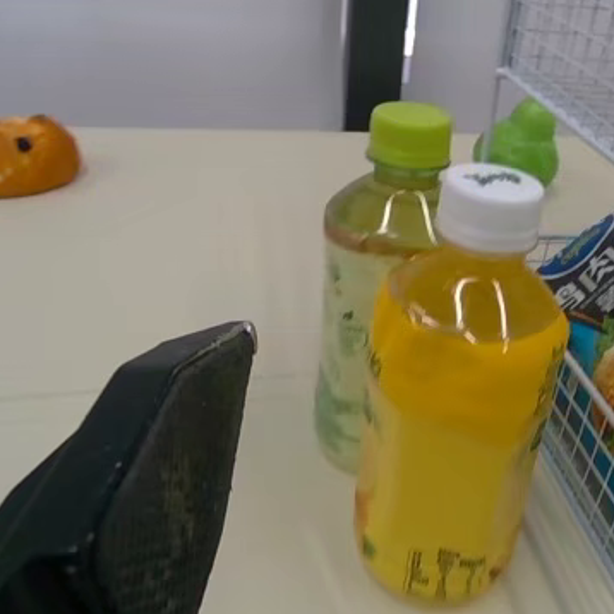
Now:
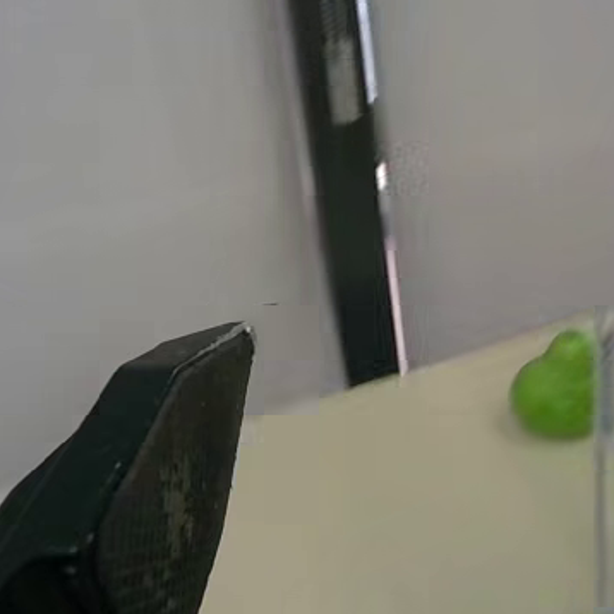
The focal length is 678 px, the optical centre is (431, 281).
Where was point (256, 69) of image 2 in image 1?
out of view
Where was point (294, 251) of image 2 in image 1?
out of view
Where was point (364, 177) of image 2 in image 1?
out of view
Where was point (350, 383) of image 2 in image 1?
[346, 119]
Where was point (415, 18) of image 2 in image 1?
out of view
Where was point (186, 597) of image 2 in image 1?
on the gripper
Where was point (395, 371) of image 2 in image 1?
hidden
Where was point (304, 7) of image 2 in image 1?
out of view
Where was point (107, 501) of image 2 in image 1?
on the gripper
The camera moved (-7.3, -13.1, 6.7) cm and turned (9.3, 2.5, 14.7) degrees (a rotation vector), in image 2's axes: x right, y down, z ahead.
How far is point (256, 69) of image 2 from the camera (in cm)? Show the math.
Same point in image 1: out of view, so can't triangulate
Depth by eye ≈ 60.3 cm
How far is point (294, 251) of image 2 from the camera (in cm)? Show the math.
Same point in image 1: out of view, so can't triangulate
Depth by eye ≈ 67.6 cm
